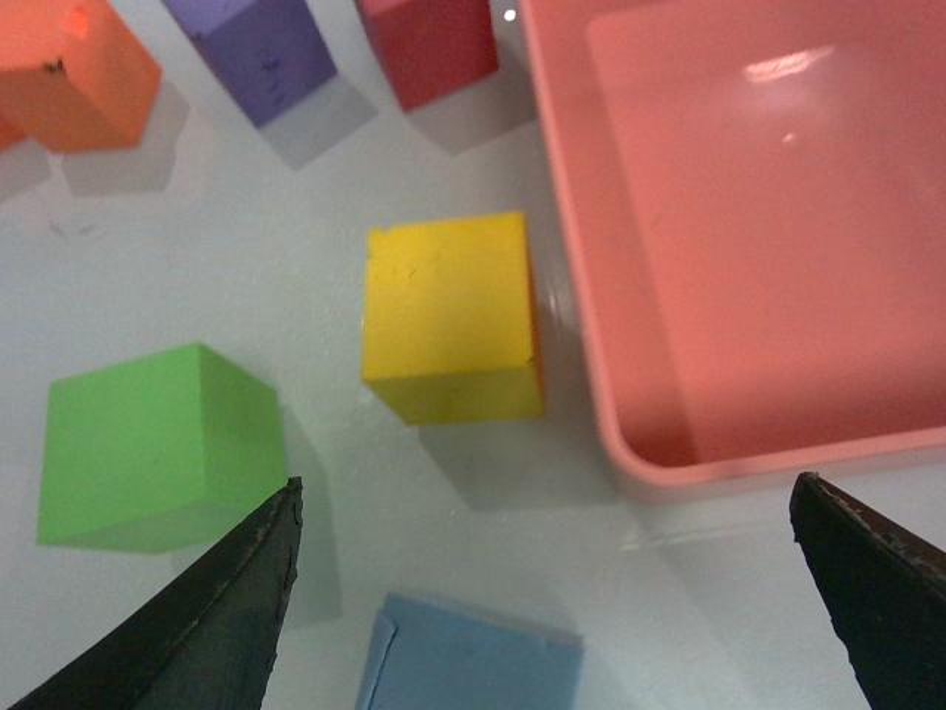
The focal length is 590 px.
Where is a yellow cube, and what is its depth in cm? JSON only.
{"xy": [448, 314], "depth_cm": 20.7}
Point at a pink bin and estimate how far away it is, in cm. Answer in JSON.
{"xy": [597, 370], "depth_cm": 14.6}
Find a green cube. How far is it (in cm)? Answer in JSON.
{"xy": [155, 443], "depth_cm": 20.5}
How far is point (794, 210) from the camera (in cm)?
26.8
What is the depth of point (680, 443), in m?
0.239
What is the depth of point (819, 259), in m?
0.258
